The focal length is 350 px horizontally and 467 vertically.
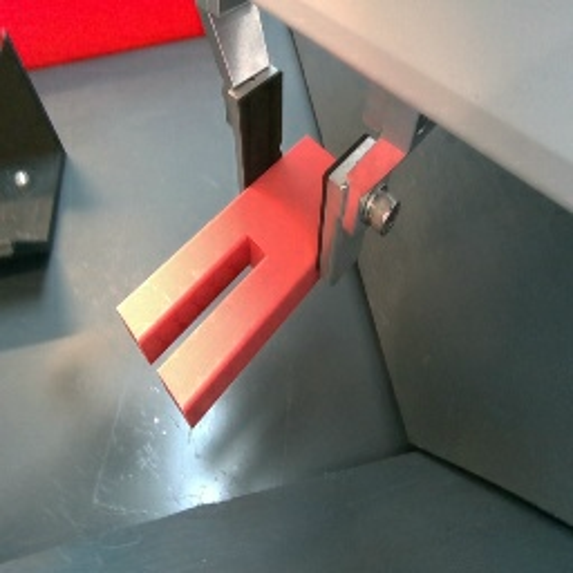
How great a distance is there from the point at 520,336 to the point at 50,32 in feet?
1.333

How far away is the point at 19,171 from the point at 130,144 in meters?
0.083

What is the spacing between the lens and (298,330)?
8.49 inches

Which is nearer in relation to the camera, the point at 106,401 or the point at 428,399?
the point at 428,399

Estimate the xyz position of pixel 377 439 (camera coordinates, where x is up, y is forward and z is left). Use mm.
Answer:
(-62, 189, -53)

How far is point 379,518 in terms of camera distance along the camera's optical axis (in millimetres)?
144

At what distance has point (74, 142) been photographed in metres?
0.290

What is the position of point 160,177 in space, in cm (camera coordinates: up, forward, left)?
(6.3, 27.1, 9.3)

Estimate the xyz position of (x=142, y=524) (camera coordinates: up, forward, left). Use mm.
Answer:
(-82, 159, 64)

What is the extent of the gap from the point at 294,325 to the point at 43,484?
0.149 metres

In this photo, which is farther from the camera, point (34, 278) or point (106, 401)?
point (34, 278)

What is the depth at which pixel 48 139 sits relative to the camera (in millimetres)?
267

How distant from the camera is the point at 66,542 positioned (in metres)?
0.169

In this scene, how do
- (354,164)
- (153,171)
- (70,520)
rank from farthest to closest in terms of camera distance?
(153,171) → (70,520) → (354,164)

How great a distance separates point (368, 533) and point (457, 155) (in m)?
0.149

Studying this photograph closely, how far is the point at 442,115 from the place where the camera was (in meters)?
0.067

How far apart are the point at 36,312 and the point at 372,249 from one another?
21.6 centimetres

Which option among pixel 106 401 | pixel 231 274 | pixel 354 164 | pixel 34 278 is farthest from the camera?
pixel 34 278

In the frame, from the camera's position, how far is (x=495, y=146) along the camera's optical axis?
0.208 feet

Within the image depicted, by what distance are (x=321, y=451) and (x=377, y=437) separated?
0.102ft

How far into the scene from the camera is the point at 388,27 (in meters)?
0.069

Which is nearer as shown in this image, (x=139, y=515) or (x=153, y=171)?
(x=139, y=515)

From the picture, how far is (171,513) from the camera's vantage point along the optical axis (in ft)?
0.571
